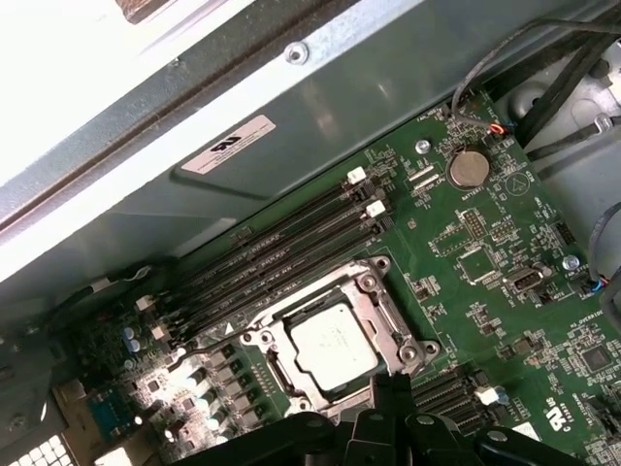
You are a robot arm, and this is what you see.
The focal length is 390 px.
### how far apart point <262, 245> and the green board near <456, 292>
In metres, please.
0.115 m

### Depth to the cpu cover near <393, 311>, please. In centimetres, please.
21.6 cm

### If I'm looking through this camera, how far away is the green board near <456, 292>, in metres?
0.215 m

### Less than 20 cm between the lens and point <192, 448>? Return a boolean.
false

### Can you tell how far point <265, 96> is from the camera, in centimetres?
7.8 cm

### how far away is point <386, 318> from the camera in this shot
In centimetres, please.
21.6 cm

